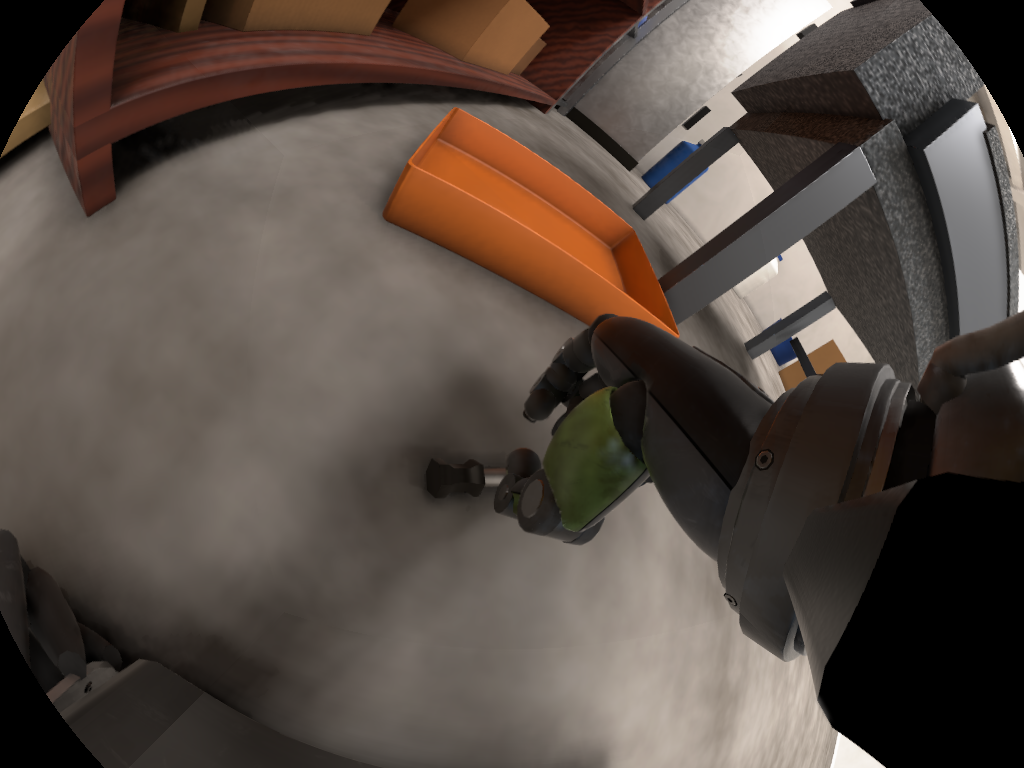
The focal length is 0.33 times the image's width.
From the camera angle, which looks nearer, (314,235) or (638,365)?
(638,365)

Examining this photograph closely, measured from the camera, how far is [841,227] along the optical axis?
0.40 m

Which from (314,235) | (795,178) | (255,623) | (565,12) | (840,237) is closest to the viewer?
(255,623)

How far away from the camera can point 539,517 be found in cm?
9.7

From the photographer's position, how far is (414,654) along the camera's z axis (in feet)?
0.41

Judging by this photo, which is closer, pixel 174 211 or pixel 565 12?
pixel 174 211

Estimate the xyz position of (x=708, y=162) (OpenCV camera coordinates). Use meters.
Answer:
(0.588, -0.663, 0.737)

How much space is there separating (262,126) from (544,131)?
0.88m

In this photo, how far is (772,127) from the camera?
0.41 meters

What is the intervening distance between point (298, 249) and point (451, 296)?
4.91 inches

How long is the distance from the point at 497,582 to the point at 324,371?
0.515 feet

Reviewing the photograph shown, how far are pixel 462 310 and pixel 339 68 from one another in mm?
318

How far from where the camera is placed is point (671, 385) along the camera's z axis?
0.248 ft

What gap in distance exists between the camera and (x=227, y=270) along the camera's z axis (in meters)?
0.15

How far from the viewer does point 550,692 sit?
15.0cm

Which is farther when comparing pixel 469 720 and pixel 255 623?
pixel 469 720

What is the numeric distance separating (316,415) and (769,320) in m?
3.55

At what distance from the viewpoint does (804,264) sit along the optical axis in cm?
204.3

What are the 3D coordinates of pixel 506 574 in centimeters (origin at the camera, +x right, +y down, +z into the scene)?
(-0.3, 11.3, 17.9)

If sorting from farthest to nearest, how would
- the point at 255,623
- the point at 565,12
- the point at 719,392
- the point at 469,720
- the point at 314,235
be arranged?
the point at 565,12
the point at 314,235
the point at 469,720
the point at 255,623
the point at 719,392

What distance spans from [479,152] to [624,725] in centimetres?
66.4

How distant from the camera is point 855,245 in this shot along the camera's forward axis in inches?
14.95

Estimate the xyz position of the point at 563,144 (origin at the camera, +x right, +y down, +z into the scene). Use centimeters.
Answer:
(16.3, -75.9, 87.5)
